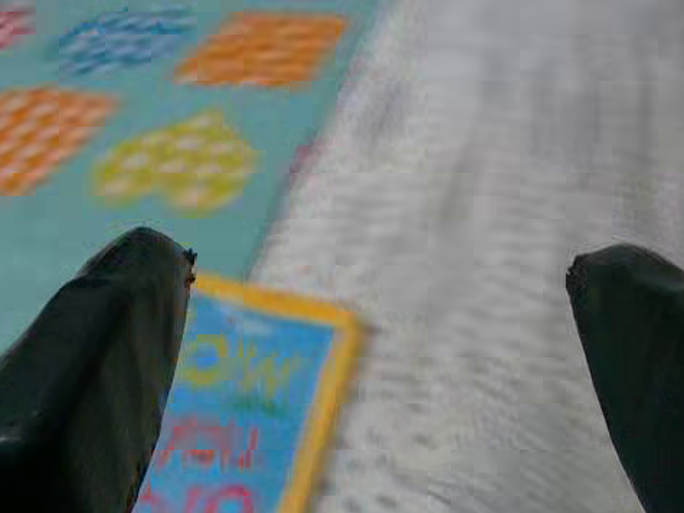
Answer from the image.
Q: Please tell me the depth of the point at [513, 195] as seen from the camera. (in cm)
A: About 39.4 centimetres
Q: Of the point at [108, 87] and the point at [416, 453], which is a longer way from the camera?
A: The point at [108, 87]
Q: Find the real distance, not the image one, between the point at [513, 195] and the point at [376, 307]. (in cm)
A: About 12.9 centimetres
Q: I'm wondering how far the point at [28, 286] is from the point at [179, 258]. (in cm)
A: About 31.1 centimetres
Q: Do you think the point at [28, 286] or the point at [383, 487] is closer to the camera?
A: The point at [383, 487]
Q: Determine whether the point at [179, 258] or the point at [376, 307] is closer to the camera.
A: The point at [179, 258]
